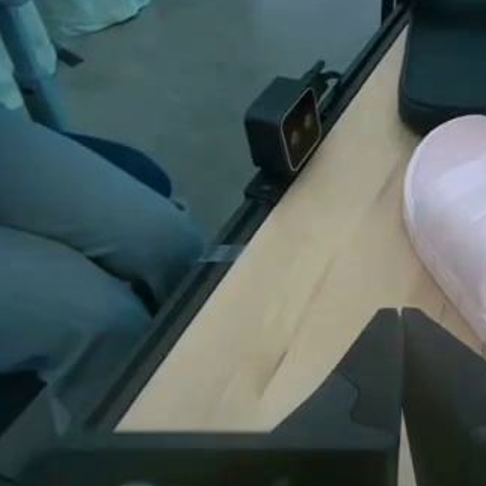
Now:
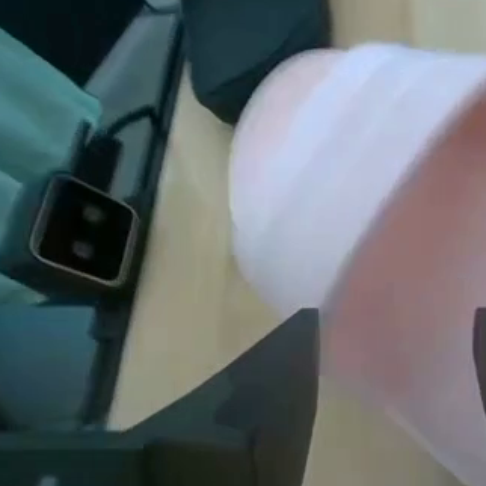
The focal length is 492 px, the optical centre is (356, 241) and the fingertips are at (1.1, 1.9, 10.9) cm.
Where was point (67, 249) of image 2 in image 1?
[290, 133]
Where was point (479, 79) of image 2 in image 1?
out of view
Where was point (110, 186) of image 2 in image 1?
[315, 108]
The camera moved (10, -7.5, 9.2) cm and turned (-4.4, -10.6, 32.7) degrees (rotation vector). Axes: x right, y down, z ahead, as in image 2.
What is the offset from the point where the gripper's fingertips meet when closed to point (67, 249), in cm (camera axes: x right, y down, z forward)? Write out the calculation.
Same point in image 1: (290, 133)
Lens distortion: small
Corrected for the turn = (290, 133) rotated by (4.4, 10.6, -32.7) degrees = (318, 125)
Shift in x = 318 - 67 = 251 px
Pixels from centre = 318 - 356 = -38 px
Depth = (focal length * move right - pixels from centre * move ahead) / shift = (492 * 10 - (-38) * 9.2) / 251 = (4920 - (-349.6)) / 251 = 5269.6 / 251 = 21.0 cm
Right of the camera ≈ -12.5 cm
Down from the camera ≈ 0.4 cm
From the fingertips = (right, down, depth) - fingertips = (-12.5, 0.4, 21.0) - (1.1, 1.9, 10.9) = (-13.6, -1.5, 10.1) cm
Between the fingers? no
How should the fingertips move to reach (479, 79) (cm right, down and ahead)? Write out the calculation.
Same point in image 1: out of view, so can't triangulate
Estimated depth ≈ 12.7 cm
Right of the camera = (x - centre x) * depth / focal length = (479 - 356) * 12.7 / 492 = 3.2 cm
Down from the camera = (y - centre y) * depth / focal length = (79 - 241) * 12.7 / 492 = -4.2 cm
From the fingertips = (right, down, depth) - fingertips = (3.2, -4.2, 12.7) - (1.1, 1.9, 10.9) = (2.1, -6.1, 1.8) cm
Between the fingers? no
